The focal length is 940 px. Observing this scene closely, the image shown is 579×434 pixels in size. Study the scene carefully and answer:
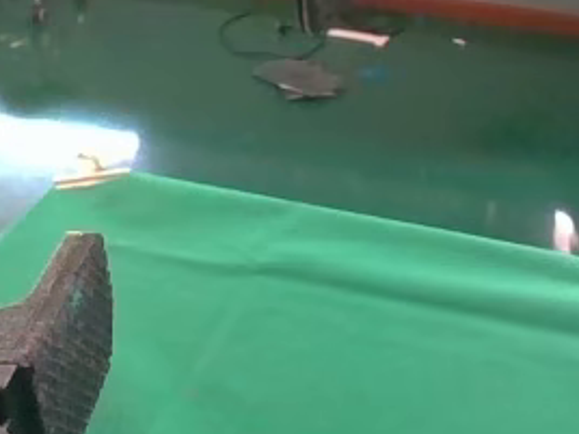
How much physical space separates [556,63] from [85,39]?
5.169 feet

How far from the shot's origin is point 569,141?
103.72 inches

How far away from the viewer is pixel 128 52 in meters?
3.109

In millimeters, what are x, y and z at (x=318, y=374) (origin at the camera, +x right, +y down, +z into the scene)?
(24, 123, 736)

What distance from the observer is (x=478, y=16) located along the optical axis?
340.7 centimetres

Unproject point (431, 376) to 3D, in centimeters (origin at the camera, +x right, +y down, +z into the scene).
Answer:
(11.2, 12.5, 73.0)

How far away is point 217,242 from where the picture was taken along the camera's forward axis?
0.891 m

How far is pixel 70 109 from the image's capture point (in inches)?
109.73

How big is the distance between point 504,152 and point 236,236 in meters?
1.821

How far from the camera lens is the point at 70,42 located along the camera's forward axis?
3.188 meters

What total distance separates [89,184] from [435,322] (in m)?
0.405

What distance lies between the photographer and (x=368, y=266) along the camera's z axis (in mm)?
849

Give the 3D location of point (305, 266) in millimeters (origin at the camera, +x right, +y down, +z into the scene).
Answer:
(16, 45, 851)

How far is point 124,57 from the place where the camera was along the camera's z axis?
10.129 feet

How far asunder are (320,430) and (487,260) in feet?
0.853

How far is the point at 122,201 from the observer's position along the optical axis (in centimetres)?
95.6
